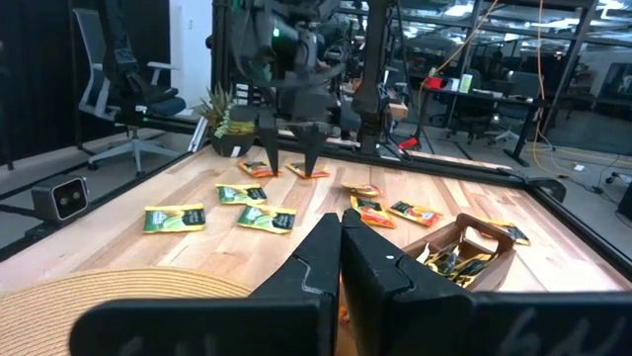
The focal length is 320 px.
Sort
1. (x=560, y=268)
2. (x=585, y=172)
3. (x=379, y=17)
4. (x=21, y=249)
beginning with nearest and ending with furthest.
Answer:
1. (x=21, y=249)
2. (x=560, y=268)
3. (x=379, y=17)
4. (x=585, y=172)

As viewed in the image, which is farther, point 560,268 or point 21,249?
point 560,268

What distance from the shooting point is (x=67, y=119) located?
2538 mm

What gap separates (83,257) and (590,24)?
503.9 cm

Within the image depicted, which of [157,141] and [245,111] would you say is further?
[157,141]

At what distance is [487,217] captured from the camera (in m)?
0.566

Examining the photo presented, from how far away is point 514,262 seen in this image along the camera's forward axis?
441mm

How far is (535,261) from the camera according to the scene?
17.70 inches

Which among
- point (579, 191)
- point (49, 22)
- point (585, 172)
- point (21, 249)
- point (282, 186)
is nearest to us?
point (21, 249)

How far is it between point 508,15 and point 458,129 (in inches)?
54.20

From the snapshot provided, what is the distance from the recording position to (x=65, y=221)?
384 millimetres

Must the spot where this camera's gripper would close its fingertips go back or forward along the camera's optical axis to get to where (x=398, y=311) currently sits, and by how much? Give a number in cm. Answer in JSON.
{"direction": "back", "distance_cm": 5.1}

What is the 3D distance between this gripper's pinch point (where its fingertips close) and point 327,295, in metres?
0.052

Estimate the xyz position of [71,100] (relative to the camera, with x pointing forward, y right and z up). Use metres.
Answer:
(2.523, -1.920, 0.603)

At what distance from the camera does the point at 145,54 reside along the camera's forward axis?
295.9 cm

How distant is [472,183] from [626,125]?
468.4 cm

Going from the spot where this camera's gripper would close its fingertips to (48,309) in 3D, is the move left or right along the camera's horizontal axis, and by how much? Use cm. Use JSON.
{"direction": "left", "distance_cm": 24.2}

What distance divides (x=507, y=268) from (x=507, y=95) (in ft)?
13.356

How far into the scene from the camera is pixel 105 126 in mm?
2907

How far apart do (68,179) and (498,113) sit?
4.396 meters

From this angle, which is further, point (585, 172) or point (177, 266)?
point (585, 172)

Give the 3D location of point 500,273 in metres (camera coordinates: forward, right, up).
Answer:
(0.347, 0.203, -0.105)

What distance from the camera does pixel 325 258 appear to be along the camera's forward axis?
7.3 cm

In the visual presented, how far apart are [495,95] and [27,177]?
14.359 feet

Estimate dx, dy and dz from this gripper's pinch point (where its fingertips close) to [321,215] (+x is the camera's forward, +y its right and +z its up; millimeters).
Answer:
(390, 1, -41)

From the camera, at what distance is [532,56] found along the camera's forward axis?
3.740 m

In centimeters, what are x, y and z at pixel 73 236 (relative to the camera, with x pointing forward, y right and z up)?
(37.1, -28.0, -7.0)
